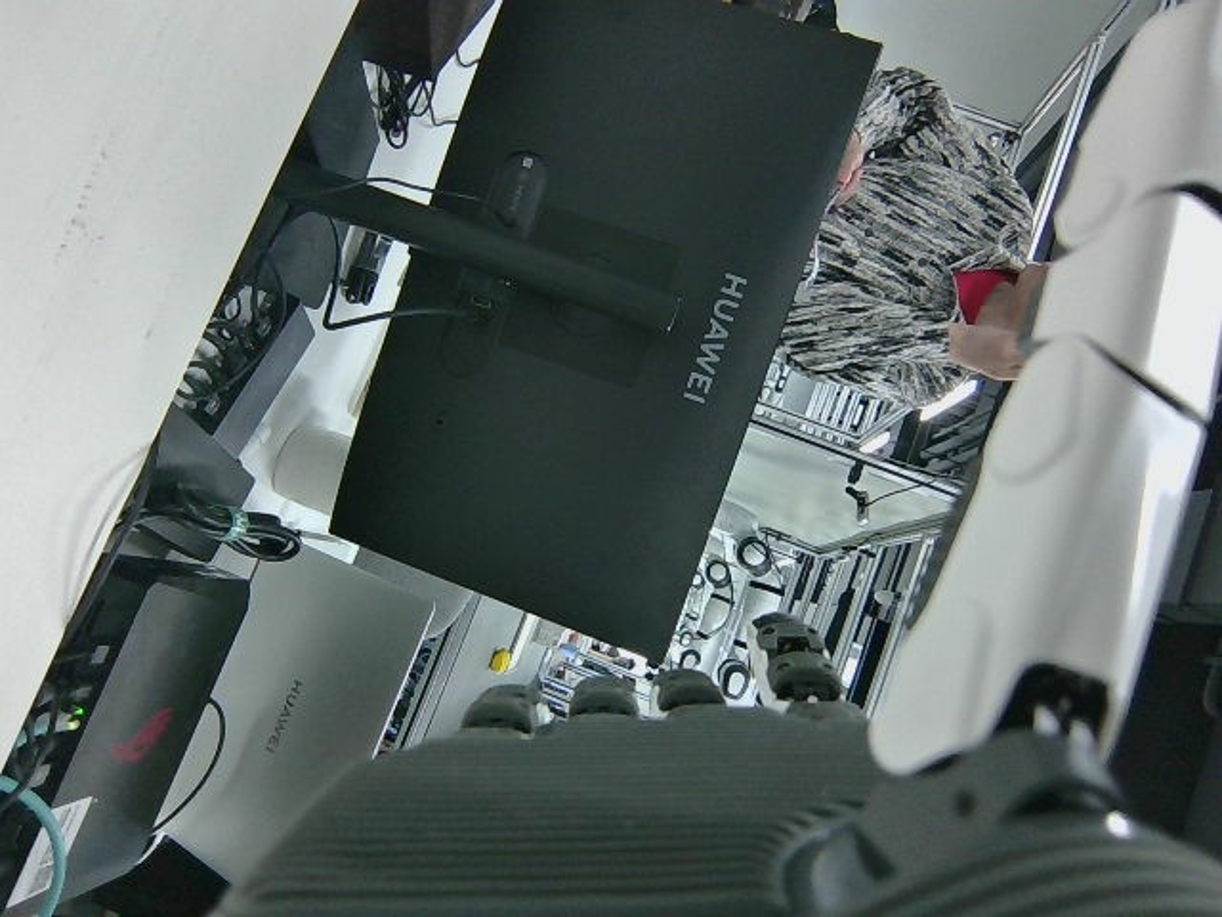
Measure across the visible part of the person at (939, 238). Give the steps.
True size ≈ 43.5 cm
Endpoints: (884, 396), (977, 133)
Apparent size = √((977 − 884)² + (396 − 133)²) = 279 px
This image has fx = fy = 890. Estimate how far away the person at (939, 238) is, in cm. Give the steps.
Depth = focal length × true size ÷ apparent size = 890 × 43.5 ÷ 279 = 138.8 cm
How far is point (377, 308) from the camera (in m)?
0.940
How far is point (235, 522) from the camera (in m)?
0.665
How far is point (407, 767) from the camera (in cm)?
11.0
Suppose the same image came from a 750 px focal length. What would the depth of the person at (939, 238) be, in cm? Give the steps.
Depth = focal length × true size ÷ apparent size = 750 × 43.5 ÷ 279 = 116.9 cm
